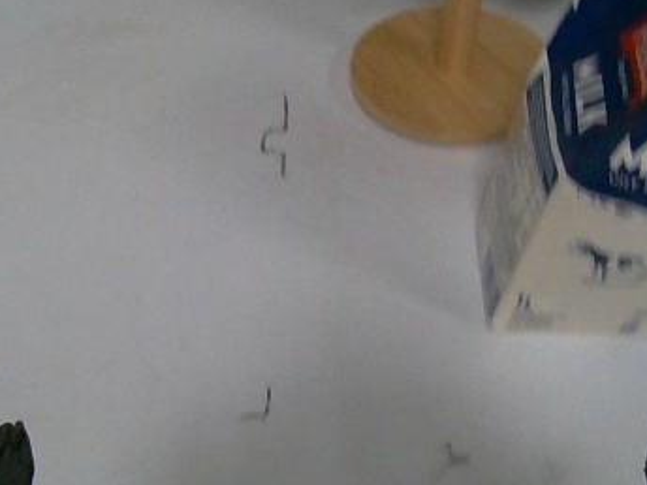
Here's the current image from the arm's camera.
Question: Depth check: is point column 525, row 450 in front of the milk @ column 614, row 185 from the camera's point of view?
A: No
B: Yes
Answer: A

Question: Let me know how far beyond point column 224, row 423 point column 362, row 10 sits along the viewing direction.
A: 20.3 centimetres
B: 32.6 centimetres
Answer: A

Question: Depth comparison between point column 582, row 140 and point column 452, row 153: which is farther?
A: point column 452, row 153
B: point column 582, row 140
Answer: A

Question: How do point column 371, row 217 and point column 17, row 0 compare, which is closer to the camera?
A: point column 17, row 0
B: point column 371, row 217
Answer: B

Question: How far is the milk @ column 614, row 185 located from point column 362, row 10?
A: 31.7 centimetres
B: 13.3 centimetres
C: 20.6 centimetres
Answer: A

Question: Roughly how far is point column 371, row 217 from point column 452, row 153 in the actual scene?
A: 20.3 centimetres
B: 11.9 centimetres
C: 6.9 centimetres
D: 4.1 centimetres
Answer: C

